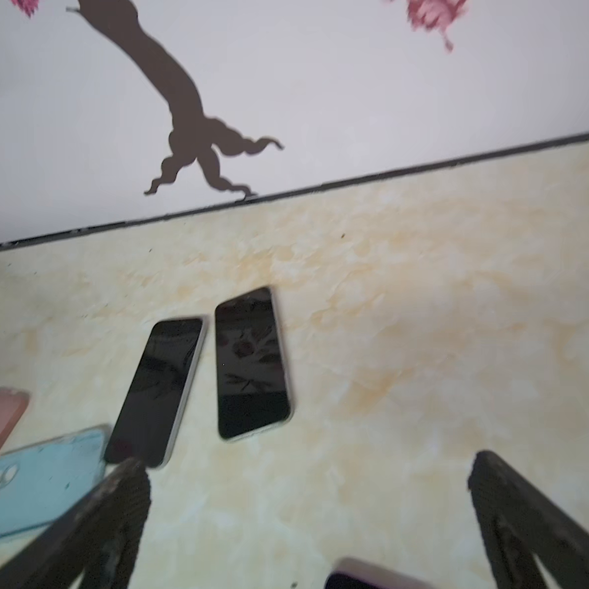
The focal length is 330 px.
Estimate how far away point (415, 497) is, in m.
0.234
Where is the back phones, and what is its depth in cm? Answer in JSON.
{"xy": [250, 360], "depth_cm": 33.1}
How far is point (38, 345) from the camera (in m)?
0.448
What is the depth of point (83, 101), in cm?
46.5
